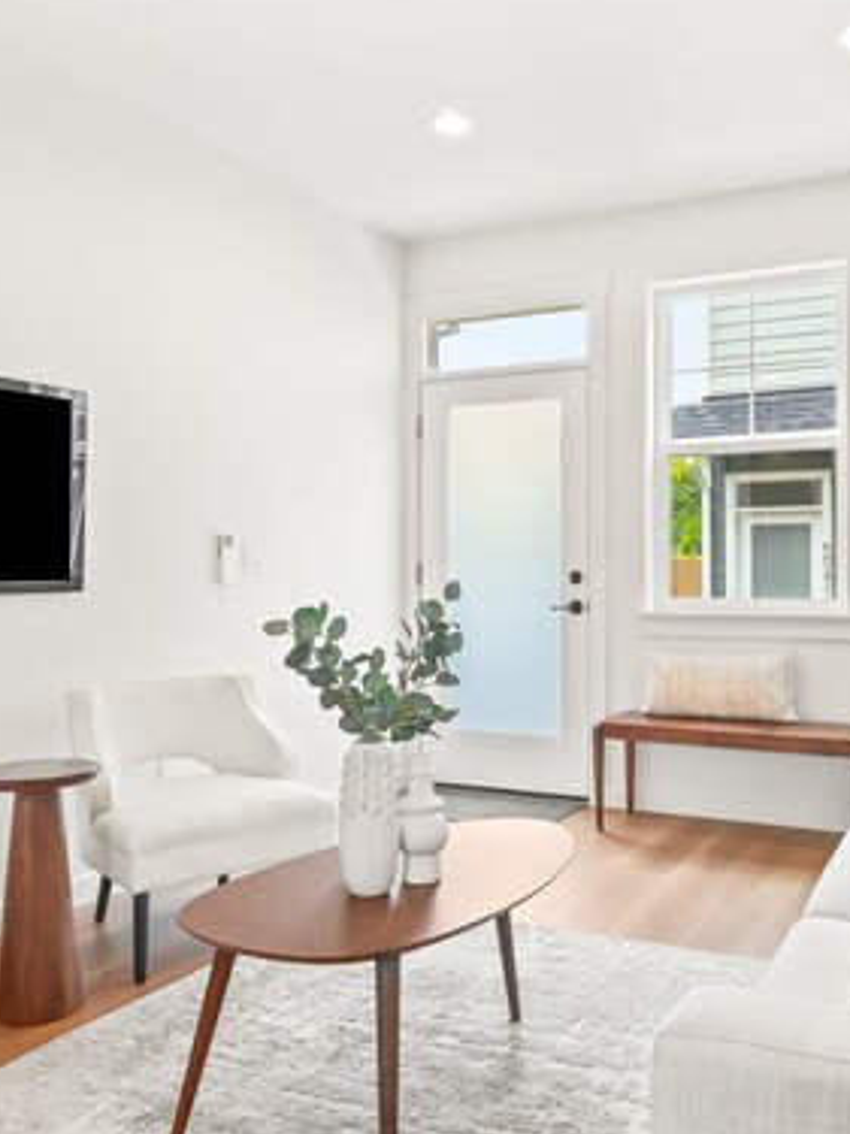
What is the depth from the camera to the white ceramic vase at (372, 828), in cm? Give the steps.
Opposite edges: (375, 740), (365, 899)
Physical span across the line of sight ≈ 32.3 cm
Apparent span = √((375 - 365)² + (899 - 740)²) = 159 px
Focal length ≈ 1040 px
Depth = focal length · physical span / apparent span = 1040 · 32.3 / 159 = 211.3 cm
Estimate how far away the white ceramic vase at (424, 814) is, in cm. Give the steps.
Opposite edges: (425, 743), (424, 886)
Physical span across the line of sight ≈ 30.4 cm
Apparent span = √((425 - 424)² + (886 - 743)²) = 143 px
Depth = focal length · physical span / apparent span = 1040 · 30.4 / 143 = 221.1 cm
